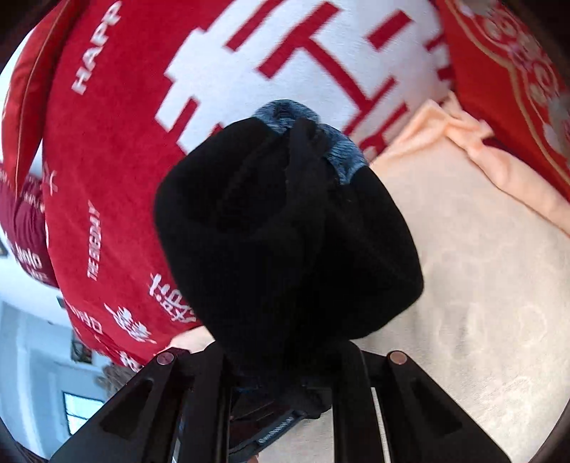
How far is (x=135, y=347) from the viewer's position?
0.71 meters

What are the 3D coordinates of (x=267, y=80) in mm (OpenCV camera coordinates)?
(-13, -156, 170)

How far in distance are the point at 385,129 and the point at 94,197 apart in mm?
457

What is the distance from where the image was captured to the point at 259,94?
0.18 meters

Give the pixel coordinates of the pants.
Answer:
(285, 232)

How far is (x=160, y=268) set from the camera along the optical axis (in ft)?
1.11

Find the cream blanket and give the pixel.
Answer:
(481, 285)

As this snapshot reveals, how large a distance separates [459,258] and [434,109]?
17.2 centimetres

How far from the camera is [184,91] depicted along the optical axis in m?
0.18

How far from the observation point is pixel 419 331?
5.85 inches

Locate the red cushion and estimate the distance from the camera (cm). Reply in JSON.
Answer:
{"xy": [125, 142], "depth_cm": 22.1}

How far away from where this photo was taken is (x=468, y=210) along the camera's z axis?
0.472 ft

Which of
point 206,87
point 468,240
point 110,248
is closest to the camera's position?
point 468,240

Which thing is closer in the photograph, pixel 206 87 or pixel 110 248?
pixel 206 87

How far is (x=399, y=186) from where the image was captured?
209 millimetres

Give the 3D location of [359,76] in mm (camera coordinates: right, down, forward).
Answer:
(76, -161, 157)

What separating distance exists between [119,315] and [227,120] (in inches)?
26.54

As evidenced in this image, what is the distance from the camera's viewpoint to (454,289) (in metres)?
0.14

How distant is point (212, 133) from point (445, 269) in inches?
10.30

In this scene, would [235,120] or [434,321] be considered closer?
[434,321]
